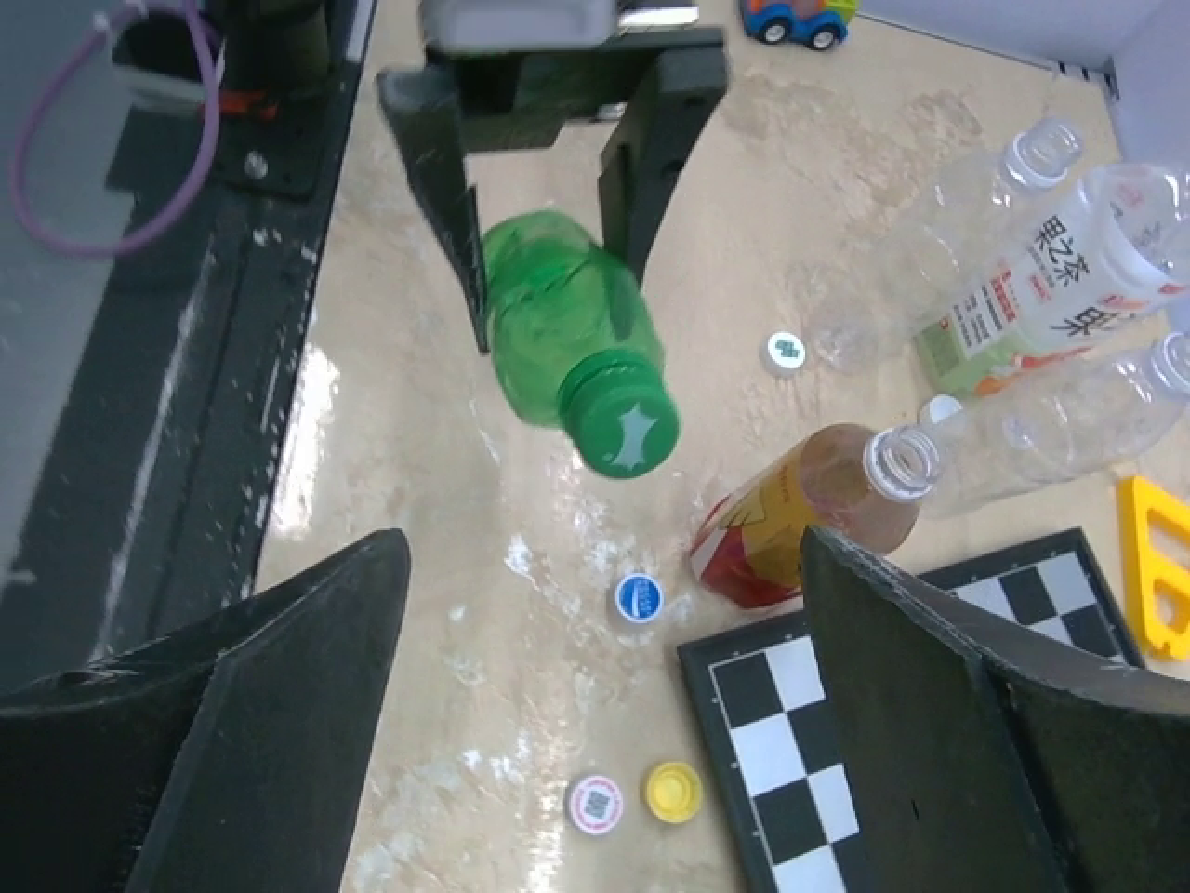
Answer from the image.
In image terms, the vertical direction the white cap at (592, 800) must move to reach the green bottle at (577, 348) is up.
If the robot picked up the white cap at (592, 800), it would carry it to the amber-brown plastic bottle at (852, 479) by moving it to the right in the frame.
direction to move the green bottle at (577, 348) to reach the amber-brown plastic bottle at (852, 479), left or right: right
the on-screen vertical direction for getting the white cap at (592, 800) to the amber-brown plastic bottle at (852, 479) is up
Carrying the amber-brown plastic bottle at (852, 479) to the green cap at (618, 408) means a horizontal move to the left in the frame.
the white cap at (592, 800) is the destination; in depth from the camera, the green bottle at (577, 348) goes farther
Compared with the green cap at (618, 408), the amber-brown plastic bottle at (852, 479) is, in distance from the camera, farther.
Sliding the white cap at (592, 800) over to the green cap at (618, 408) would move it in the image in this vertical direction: up.
